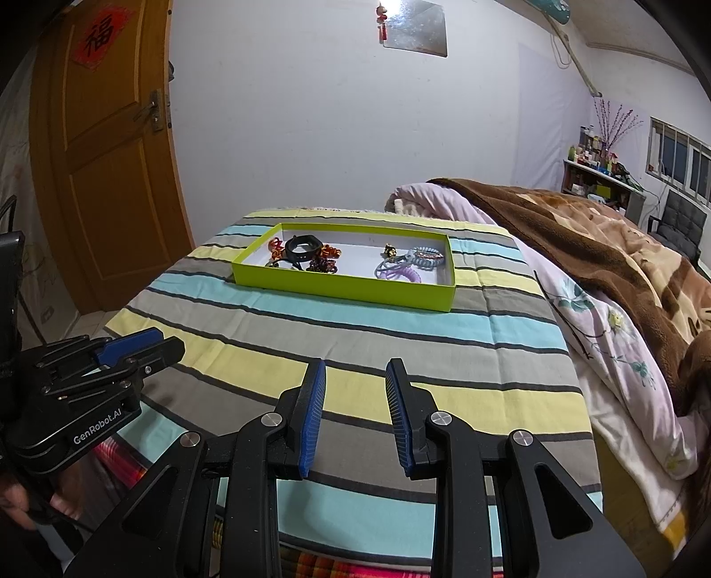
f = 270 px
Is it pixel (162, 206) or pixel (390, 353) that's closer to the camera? Of pixel (162, 206) and pixel (390, 353), the lower depth value goes to pixel (390, 353).
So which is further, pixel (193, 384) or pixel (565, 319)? Of the pair pixel (193, 384) and pixel (565, 319), the one farther out is pixel (565, 319).
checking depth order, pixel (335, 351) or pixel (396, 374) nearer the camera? Of pixel (335, 351) and pixel (396, 374), the lower depth value goes to pixel (396, 374).
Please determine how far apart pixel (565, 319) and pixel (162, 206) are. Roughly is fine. Between pixel (565, 319) and pixel (162, 206), the distance is 1.35 m.
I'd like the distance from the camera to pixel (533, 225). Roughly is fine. Along the camera's viewing axis, pixel (533, 225) is 0.60 m out.
